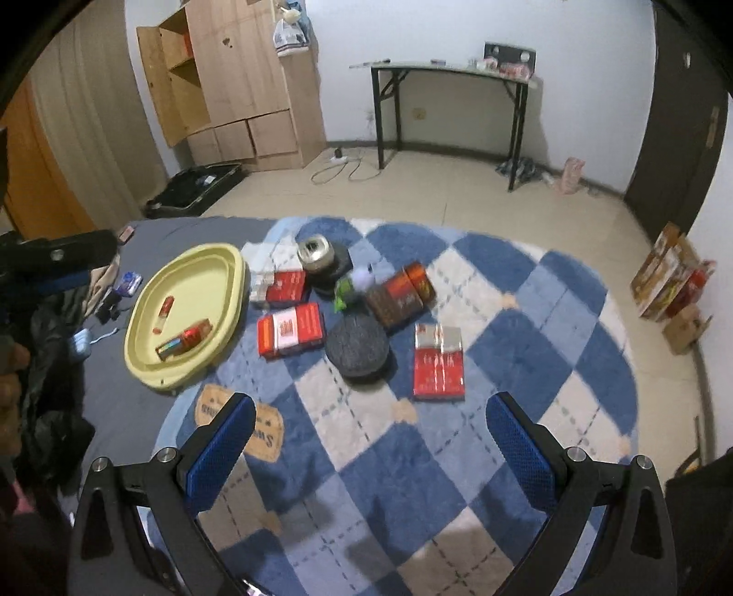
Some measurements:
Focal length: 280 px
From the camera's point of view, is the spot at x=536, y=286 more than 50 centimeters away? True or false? false
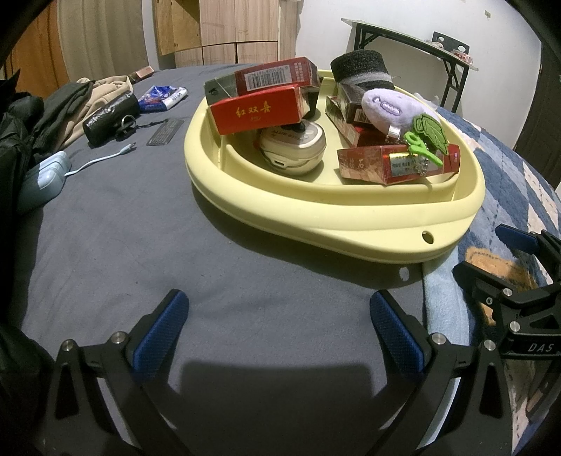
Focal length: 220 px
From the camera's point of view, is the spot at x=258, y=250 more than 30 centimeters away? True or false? false
